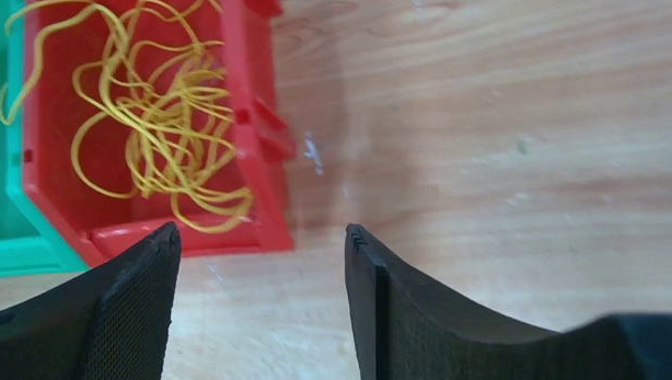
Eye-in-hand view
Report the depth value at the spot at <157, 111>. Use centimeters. Maybe 24.3 cm.
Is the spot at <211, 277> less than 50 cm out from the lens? yes
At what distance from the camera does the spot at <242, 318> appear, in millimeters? The depth is 264 mm.
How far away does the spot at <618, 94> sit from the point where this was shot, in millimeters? Depth: 241 mm.
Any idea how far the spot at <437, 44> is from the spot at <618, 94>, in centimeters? About 9.0 cm.
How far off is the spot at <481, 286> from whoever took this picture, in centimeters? Estimated at 24.3 cm.
